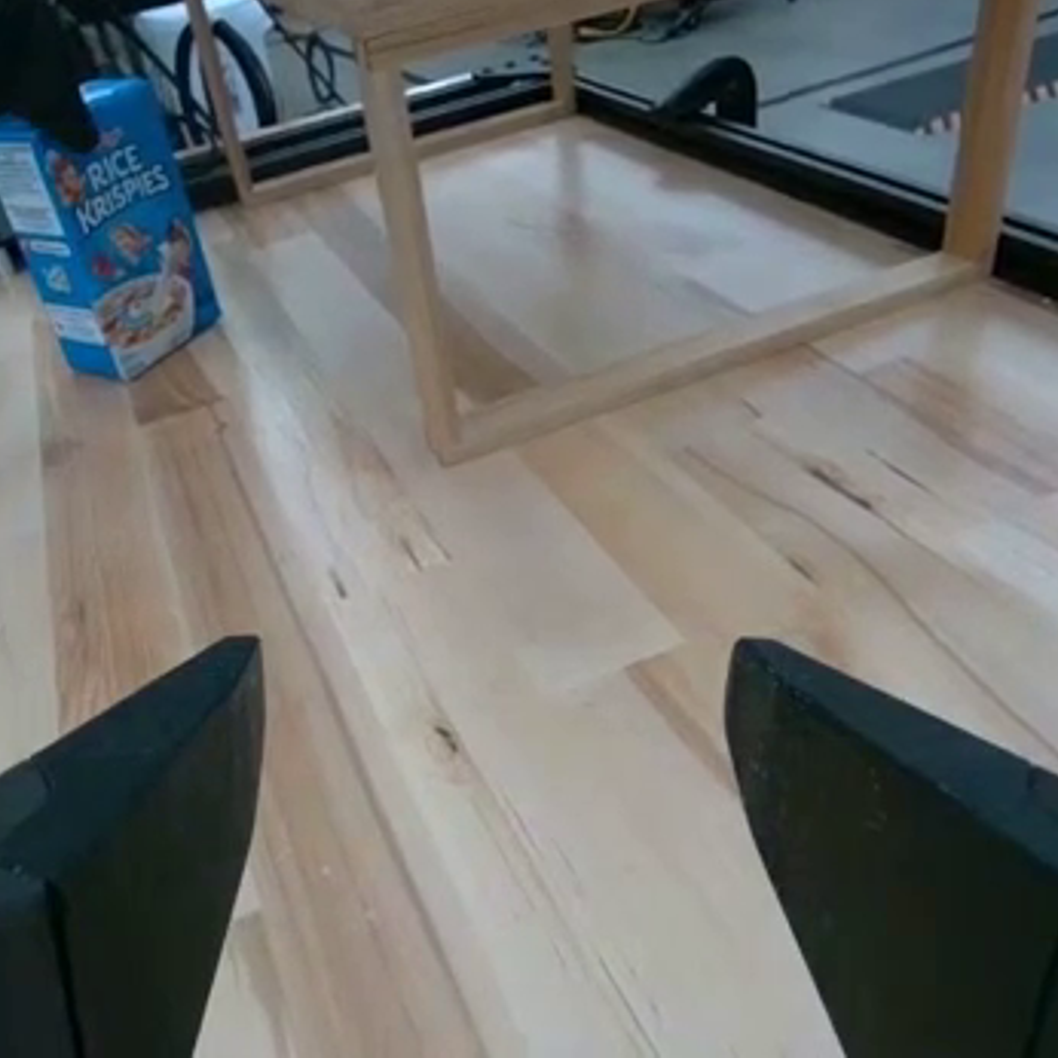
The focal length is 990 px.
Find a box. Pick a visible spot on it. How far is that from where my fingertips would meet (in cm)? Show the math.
Where the fingertips would meet: pixel (500, 686), depth ≈ 10.9 cm
Box: pixel (96, 203), depth ≈ 45.0 cm
Forward = object depth - fingertip depth = 45.0 - 10.9 = 34.1 cm
Right of the fingertips ≈ -15.1 cm
Down from the fingertips ≈ -16.2 cm
Total distance = sqrt(forward^2 + right^2 + down^2) = sqrt(34.1^2 + (-15.1)^2 + (-16.2)^2) = 40.7 cm
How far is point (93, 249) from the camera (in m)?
0.455
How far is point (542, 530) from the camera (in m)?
0.335
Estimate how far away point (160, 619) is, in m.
0.334
